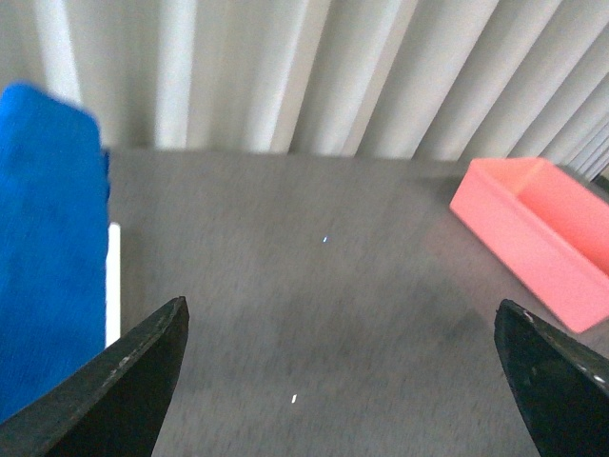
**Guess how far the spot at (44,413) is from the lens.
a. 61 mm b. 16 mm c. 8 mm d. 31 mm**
a.

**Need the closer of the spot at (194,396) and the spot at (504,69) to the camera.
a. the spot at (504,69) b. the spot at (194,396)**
b.

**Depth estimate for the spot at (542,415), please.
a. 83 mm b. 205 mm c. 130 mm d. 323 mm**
a.

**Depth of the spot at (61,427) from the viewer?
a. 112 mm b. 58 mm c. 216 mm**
b.

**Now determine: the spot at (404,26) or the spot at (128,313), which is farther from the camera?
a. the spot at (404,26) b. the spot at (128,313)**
a.

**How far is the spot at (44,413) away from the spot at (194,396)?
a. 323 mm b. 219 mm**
a.

